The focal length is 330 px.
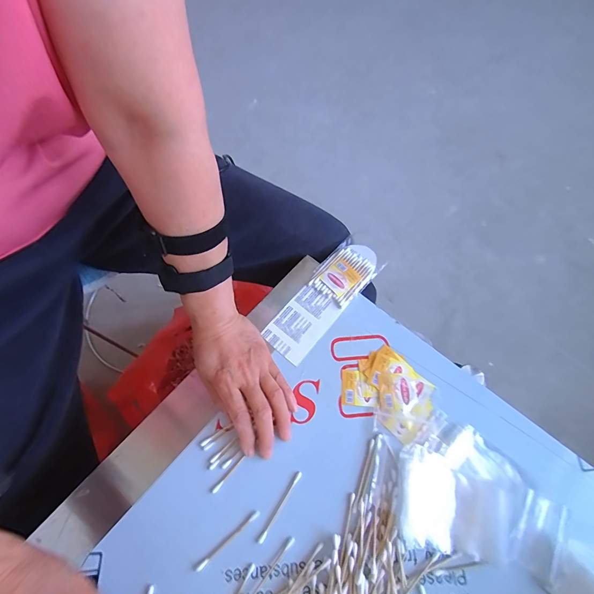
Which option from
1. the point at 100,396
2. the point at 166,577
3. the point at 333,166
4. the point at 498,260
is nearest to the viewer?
the point at 166,577

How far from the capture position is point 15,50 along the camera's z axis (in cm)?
17.9

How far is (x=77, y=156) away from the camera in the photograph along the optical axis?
1.037ft

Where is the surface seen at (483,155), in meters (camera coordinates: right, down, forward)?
(0.721, -0.547, 1.273)

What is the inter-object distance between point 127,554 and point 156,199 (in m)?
0.34

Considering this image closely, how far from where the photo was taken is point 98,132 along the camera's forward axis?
240 millimetres

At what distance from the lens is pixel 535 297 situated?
36.97 inches

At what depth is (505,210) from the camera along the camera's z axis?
1.11 meters

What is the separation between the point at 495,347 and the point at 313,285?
711 mm

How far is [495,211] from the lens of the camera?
3.605 feet

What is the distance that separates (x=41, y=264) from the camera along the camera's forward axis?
1.195 feet

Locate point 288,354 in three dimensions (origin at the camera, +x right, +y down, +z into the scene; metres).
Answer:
(-0.011, 0.068, 0.394)

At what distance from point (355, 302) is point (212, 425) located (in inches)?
8.82

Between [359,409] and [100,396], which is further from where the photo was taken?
[100,396]

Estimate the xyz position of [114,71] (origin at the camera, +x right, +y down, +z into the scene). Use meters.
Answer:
(-0.107, -0.133, 0.194)

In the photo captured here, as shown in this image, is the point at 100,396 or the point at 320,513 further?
the point at 100,396

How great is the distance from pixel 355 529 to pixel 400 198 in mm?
968

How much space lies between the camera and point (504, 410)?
0.37 metres

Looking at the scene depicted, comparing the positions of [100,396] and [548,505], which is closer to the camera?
[548,505]

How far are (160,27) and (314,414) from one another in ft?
1.15

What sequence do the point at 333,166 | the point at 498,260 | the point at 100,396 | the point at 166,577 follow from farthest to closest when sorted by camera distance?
the point at 333,166 > the point at 498,260 > the point at 100,396 > the point at 166,577

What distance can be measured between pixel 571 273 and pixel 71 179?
1216 millimetres

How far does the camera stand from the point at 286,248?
0.46m
